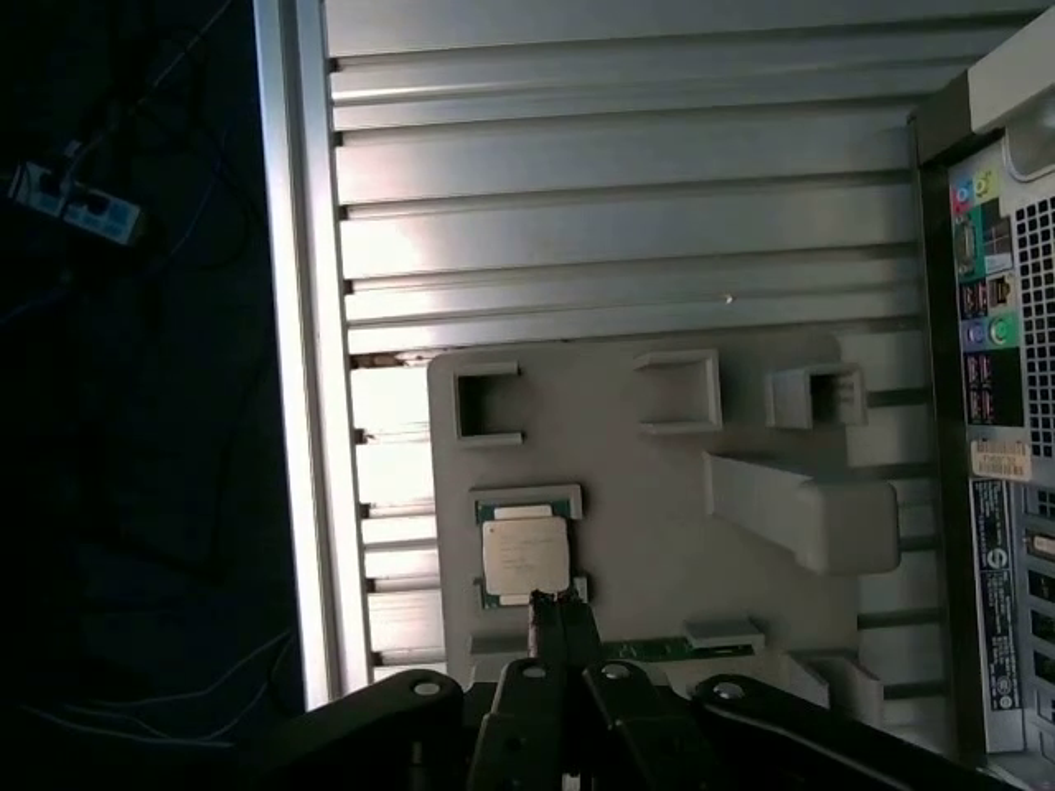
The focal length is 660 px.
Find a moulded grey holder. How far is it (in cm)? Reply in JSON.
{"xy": [833, 519], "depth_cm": 20.2}
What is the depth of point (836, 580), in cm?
34.3
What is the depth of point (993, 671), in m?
0.332
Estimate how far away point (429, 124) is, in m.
0.347
